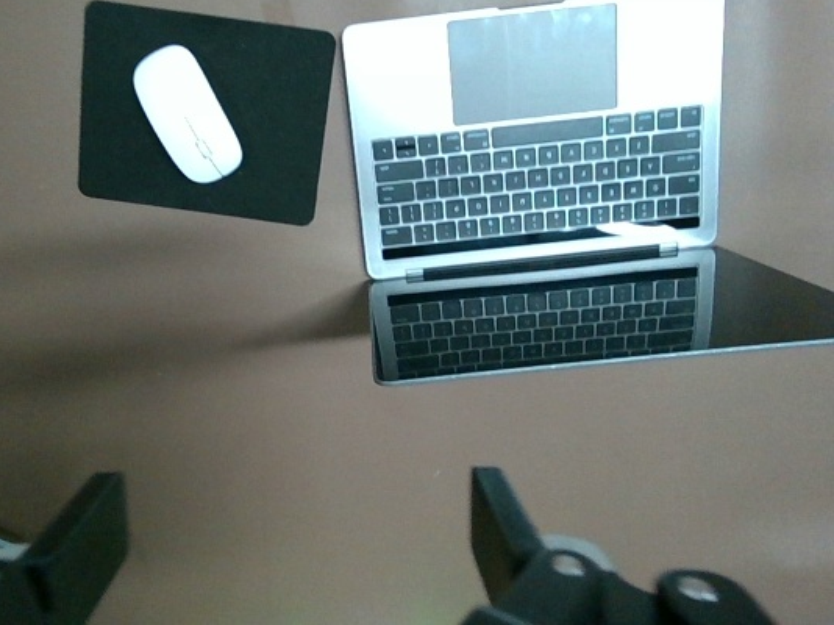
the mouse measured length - 11 centimeters.
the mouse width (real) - 6 centimeters.
